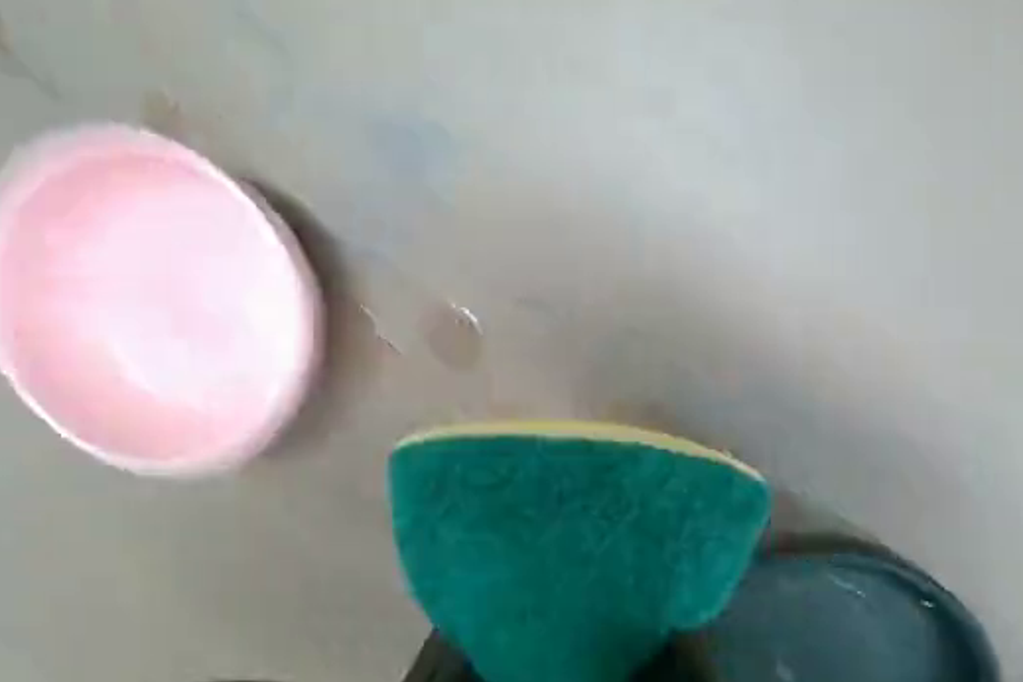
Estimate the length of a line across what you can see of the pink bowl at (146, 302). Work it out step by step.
Actual span ≈ 13.7 cm
Edges: (153, 133), (153, 474)
Apparent span = 474 − 133 = 341 px
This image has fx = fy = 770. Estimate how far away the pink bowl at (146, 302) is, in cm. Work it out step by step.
Distance = focal length × actual span ÷ apparent span = 770 × 13.7 ÷ 341 = 30.9 cm
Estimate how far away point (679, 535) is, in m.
0.12
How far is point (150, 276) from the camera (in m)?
0.34
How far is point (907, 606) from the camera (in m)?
0.36
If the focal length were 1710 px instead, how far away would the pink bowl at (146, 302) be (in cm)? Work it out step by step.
Distance = focal length × actual span ÷ apparent span = 1710 × 13.7 ÷ 341 = 68.7 cm
